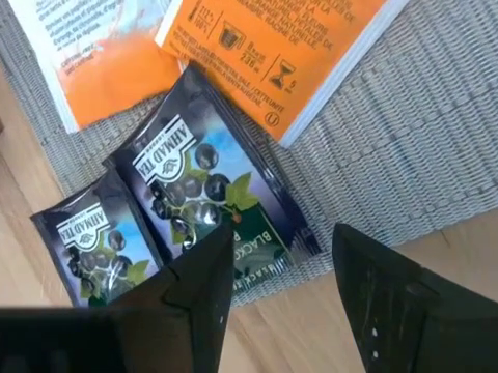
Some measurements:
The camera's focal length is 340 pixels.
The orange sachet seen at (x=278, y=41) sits 6 centimetres from the gripper's fingertips.
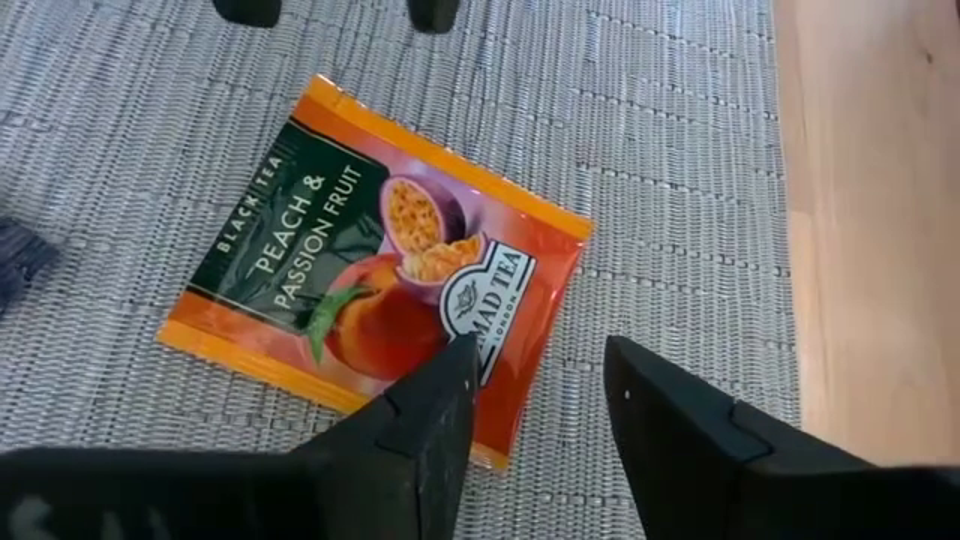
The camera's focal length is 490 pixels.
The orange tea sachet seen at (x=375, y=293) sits 4 centimetres from the gripper's fingertips.
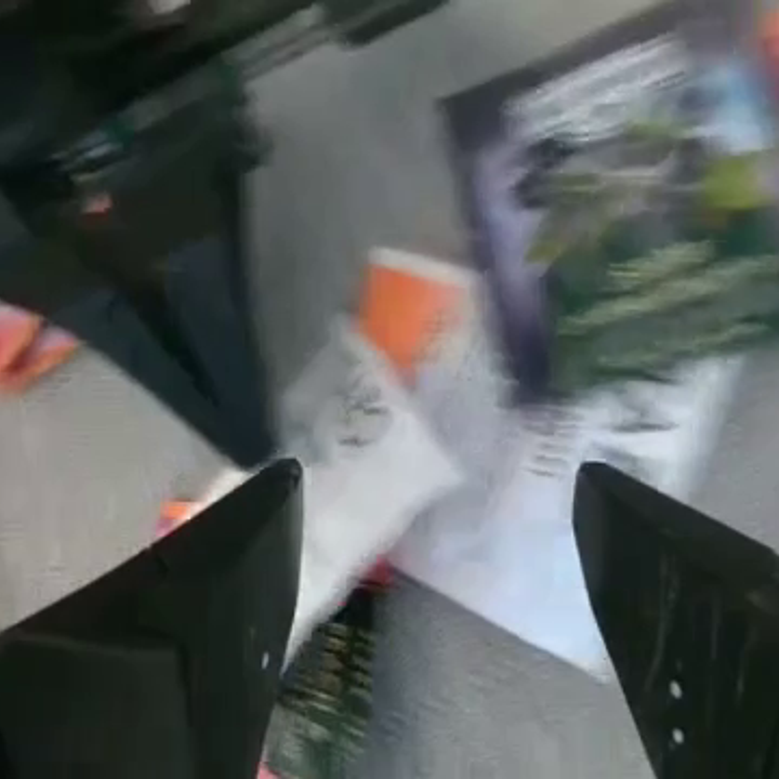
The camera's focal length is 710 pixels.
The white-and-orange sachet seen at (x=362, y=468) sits 4 centimetres from the gripper's fingertips.
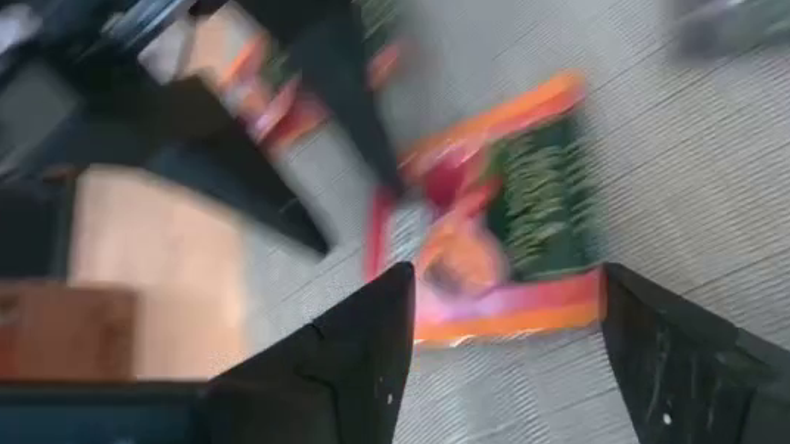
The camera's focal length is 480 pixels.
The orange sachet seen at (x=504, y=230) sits 2 centimetres from the gripper's fingertips.
